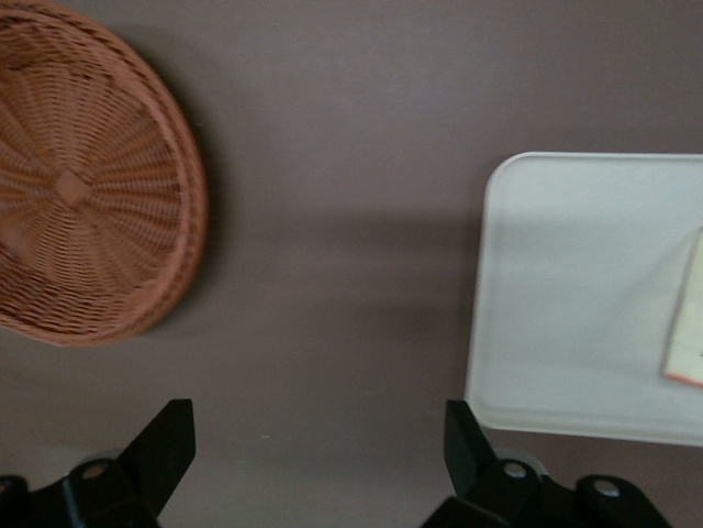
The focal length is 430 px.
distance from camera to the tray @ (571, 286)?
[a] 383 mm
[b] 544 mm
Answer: [a] 383 mm
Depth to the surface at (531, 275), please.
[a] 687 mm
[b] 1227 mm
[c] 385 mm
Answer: [c] 385 mm
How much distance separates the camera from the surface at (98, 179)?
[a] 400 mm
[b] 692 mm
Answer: [a] 400 mm
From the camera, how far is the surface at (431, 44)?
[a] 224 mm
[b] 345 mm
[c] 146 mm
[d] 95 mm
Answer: [b] 345 mm
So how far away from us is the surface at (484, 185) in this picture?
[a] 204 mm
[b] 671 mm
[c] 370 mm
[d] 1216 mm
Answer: [c] 370 mm
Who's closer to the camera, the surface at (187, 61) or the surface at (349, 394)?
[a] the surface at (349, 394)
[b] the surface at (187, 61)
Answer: [b] the surface at (187, 61)
